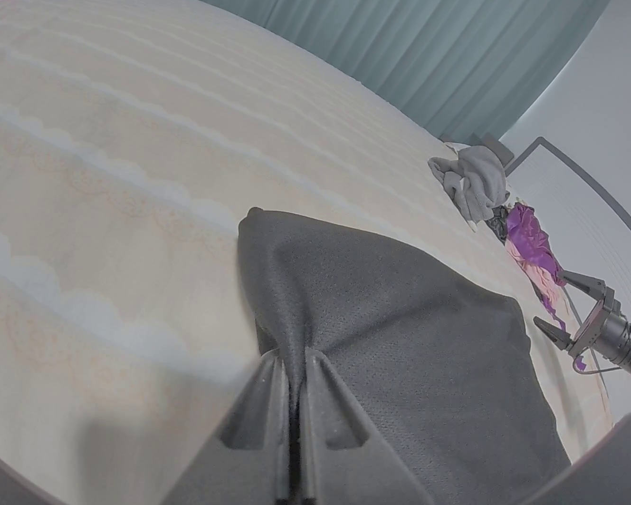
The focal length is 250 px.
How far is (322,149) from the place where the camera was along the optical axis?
25.9 centimetres

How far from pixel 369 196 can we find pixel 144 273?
0.217 meters

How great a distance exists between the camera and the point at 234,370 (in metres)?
0.093

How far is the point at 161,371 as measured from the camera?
0.077 m

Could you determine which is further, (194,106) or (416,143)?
(416,143)

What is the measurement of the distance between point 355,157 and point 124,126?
0.254 m

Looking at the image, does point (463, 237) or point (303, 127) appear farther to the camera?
point (463, 237)

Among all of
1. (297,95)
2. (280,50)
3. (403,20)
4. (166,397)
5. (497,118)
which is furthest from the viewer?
(497,118)

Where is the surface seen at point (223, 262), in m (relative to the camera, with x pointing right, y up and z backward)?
(-0.046, -0.005, -0.118)

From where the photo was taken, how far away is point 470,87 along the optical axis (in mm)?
1221

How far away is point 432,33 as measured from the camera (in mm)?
1013

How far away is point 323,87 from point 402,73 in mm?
1143

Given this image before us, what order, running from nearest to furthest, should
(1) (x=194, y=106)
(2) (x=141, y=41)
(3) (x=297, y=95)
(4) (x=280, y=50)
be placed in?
(1) (x=194, y=106)
(2) (x=141, y=41)
(3) (x=297, y=95)
(4) (x=280, y=50)

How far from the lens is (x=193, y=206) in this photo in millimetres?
126

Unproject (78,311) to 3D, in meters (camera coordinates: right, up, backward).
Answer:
(-0.089, -0.025, -0.068)

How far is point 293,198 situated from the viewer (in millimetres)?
180

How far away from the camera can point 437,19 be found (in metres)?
0.945

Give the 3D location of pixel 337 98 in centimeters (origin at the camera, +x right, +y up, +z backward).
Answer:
(5.3, 33.3, -47.4)

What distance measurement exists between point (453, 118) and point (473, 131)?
0.646 feet

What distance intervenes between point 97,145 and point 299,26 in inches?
59.95

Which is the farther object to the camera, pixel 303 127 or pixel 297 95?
pixel 297 95

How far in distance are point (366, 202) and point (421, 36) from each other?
5.014 feet

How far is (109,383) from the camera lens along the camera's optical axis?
0.209 ft
